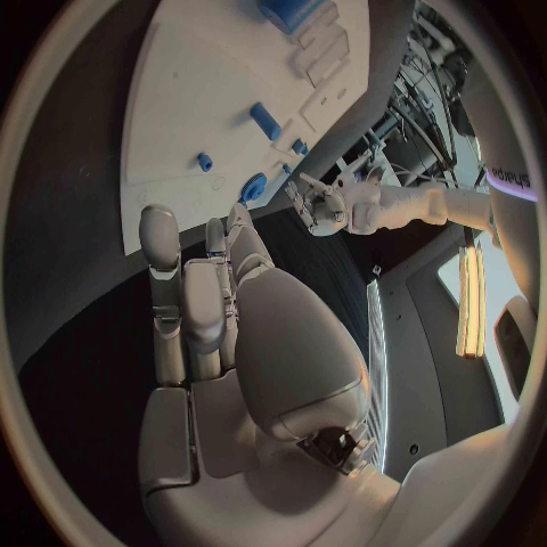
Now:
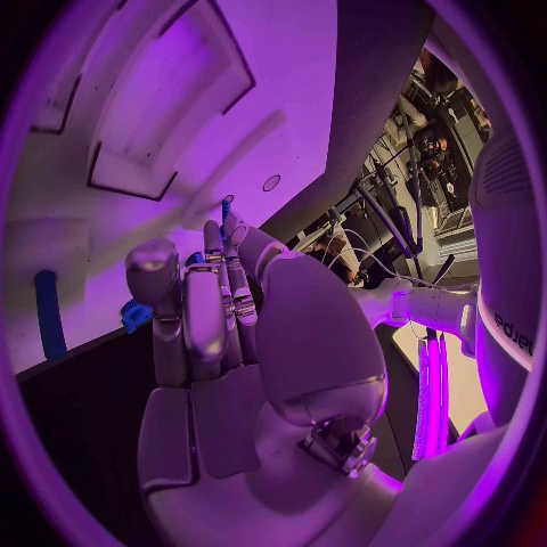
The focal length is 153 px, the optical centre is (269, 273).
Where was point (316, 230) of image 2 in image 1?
[356, 159]
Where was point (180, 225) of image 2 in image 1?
[300, 112]
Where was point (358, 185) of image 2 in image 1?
[393, 104]
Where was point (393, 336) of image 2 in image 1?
[438, 272]
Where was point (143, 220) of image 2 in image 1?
[292, 102]
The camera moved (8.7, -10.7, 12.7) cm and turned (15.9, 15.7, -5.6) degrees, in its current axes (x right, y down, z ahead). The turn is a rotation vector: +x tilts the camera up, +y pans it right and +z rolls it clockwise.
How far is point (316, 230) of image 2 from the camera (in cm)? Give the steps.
Same point in image 1: (356, 159)
Lens distortion: too large to triangulate
Depth by eye: about 153.0 cm
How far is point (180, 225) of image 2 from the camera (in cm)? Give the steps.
Same point in image 1: (300, 112)
Lens distortion: too large to triangulate
Depth by eye: about 12.2 cm
